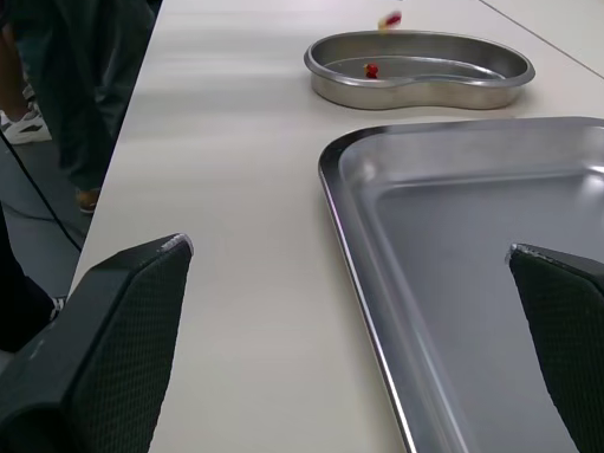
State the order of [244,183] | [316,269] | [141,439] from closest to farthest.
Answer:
[141,439], [316,269], [244,183]

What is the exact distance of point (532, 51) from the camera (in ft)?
1.525

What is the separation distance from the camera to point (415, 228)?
0.244 metres

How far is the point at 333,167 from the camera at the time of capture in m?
0.243

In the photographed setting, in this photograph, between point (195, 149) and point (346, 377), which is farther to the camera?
point (195, 149)

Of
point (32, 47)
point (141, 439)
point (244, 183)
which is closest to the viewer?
point (141, 439)

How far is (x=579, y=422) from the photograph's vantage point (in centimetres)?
7.7

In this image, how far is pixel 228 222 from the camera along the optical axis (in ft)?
0.820

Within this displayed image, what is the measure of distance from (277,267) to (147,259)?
14.4cm

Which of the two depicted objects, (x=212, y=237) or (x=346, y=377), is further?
(x=212, y=237)

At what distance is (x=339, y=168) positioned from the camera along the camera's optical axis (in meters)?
0.244

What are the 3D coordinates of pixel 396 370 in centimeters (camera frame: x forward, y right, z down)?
(14.9, 3.0, 4.7)

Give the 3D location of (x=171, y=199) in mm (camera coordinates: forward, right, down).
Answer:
(267, -75, -16)

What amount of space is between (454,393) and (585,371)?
0.328ft

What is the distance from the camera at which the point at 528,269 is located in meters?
0.096

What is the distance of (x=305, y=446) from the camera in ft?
0.520

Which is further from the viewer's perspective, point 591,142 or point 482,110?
point 482,110

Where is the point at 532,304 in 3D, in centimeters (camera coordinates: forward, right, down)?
(9.4, 4.8, 1.6)

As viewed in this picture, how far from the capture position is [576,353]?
0.078 m

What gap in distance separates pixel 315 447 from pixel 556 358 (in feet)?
0.326

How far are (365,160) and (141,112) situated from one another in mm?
179

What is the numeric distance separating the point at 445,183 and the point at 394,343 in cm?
14.7

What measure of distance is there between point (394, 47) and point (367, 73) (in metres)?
0.049
